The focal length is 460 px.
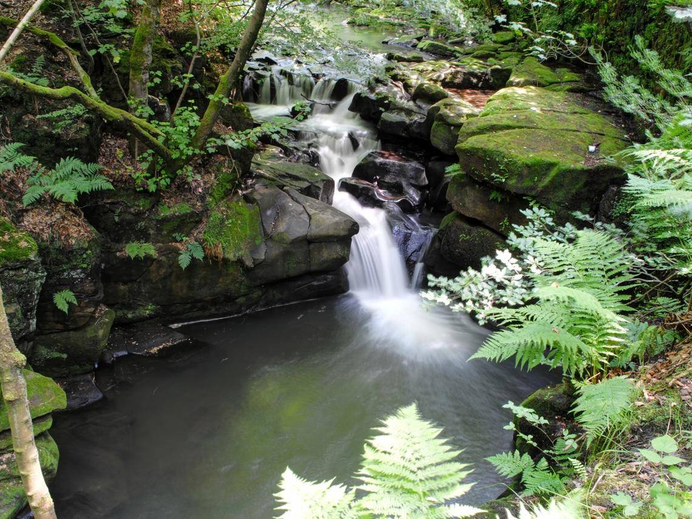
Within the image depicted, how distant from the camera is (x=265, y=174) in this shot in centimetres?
797

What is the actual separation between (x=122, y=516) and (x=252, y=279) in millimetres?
3635

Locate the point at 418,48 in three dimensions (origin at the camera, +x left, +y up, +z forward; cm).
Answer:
(-224, 652, 1402)

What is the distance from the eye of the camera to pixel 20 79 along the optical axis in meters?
4.79

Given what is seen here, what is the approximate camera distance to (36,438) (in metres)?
4.42

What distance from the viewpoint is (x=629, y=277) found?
336cm

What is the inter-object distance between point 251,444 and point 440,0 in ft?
24.2

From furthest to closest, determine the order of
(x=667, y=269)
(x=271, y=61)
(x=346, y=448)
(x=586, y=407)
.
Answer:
1. (x=271, y=61)
2. (x=346, y=448)
3. (x=667, y=269)
4. (x=586, y=407)

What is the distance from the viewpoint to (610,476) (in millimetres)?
2385

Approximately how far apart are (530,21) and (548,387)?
10.2 meters

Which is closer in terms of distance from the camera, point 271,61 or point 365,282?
point 365,282

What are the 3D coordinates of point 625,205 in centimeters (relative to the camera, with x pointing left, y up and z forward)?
(-343, 66, 550)

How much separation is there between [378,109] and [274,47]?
3726 mm

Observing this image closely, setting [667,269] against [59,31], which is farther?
[59,31]

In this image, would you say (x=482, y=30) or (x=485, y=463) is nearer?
(x=485, y=463)

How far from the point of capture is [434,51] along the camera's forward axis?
13419 millimetres

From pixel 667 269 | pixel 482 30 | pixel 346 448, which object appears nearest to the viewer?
pixel 667 269

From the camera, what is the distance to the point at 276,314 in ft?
24.7

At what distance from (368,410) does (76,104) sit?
17.5 feet

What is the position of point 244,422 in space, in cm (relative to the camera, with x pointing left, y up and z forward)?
(120, -193, 543)

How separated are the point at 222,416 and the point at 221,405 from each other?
194 mm

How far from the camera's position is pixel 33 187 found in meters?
5.40

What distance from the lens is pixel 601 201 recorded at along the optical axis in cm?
605
